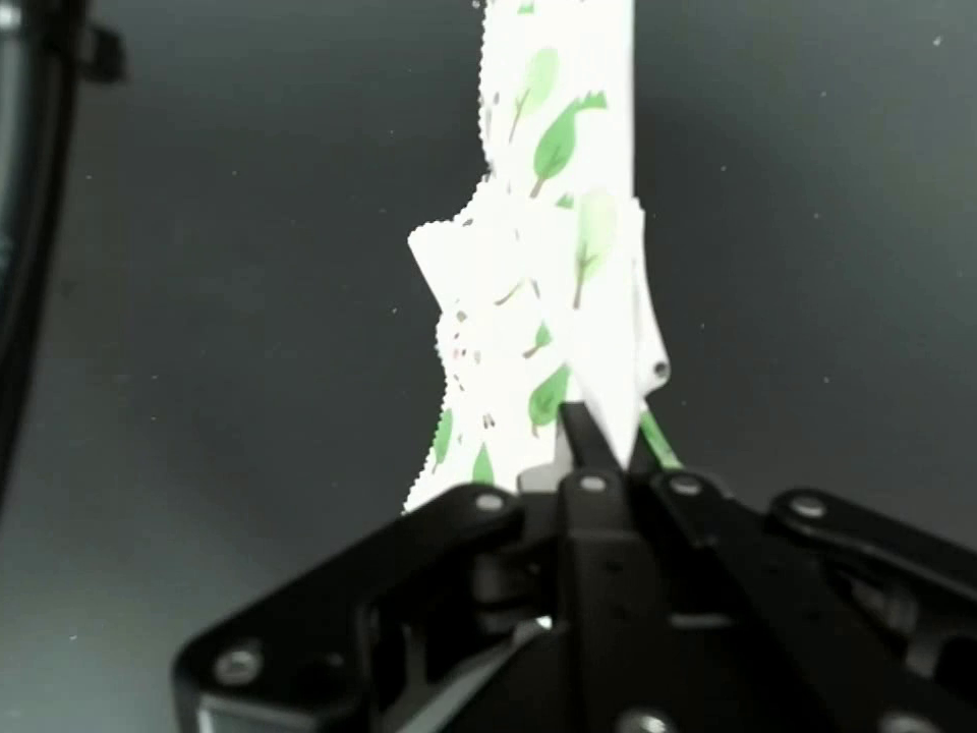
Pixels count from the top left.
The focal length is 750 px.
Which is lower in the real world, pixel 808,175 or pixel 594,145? pixel 808,175
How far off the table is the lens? 278 millimeters
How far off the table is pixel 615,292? 106 millimeters
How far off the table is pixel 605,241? 104 millimeters
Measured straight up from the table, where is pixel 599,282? 106 millimeters
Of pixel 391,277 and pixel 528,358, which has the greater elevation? pixel 528,358
